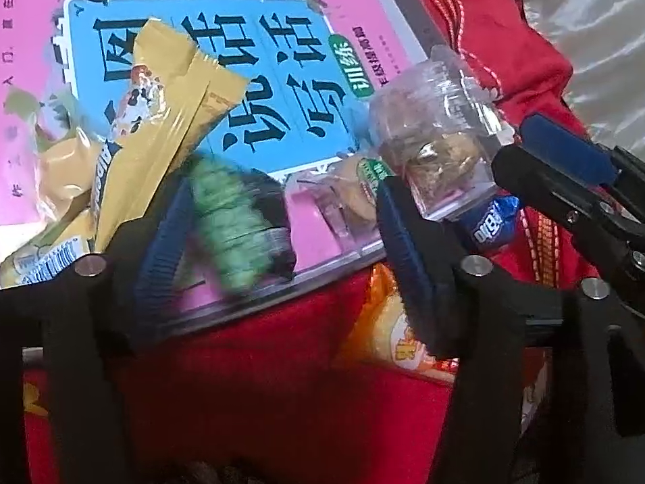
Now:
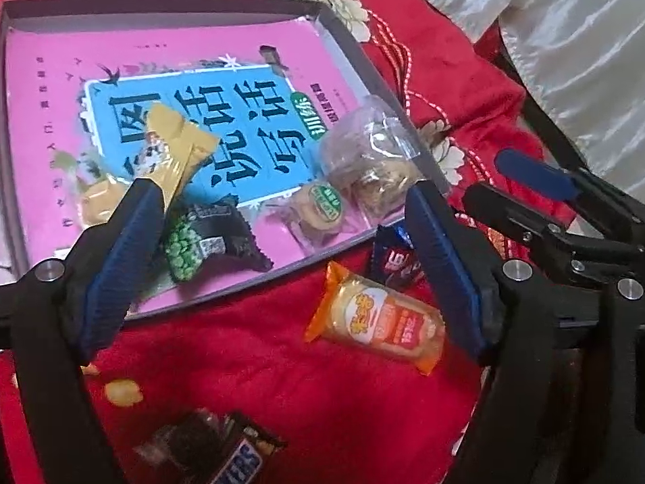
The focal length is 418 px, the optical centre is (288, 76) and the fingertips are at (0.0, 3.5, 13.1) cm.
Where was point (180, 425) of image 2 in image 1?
[171, 481]
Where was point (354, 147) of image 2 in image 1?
[419, 111]
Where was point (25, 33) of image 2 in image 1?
out of view
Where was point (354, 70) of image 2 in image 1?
[403, 17]
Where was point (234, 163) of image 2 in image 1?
[255, 119]
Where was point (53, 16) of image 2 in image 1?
out of view
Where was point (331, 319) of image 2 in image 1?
[374, 341]
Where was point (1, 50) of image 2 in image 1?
out of view
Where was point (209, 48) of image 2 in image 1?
out of view
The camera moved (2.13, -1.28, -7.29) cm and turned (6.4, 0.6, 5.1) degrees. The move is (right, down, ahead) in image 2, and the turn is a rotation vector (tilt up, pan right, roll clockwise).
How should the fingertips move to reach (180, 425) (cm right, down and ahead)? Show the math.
In image 1: (171, 481)
Lens distortion: too large to triangulate
Depth ≈ 14.5 cm
Right of the camera ≈ -5.2 cm
Down from the camera ≈ 17.0 cm
From the fingertips = (right, down, depth) − fingertips = (-5.2, 17.0, 14.5) − (0.0, 3.5, 13.1) = (-5.2, 13.5, 1.4) cm
Between the fingers? no
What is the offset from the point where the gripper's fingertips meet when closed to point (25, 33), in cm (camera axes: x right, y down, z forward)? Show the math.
In image 1: out of view, so can't triangulate
Depth ≈ 26.3 cm
Right of the camera ≈ -19.4 cm
Down from the camera ≈ -3.2 cm
From the fingertips = (right, down, depth) − fingertips = (-19.4, -3.2, 26.3) − (0.0, 3.5, 13.1) = (-19.4, -6.7, 13.2) cm
Between the fingers? no
